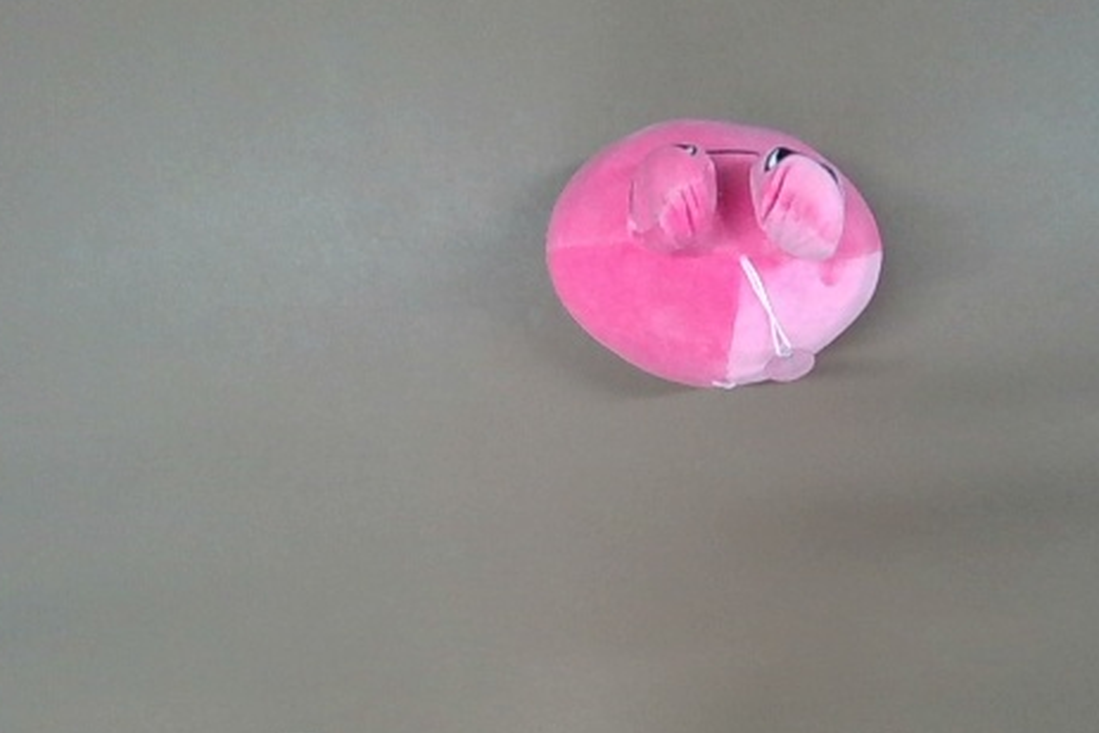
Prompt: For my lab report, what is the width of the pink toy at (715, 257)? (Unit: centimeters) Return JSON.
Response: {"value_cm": 16.8}

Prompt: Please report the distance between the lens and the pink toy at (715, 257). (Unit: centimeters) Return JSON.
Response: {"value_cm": 46.0}

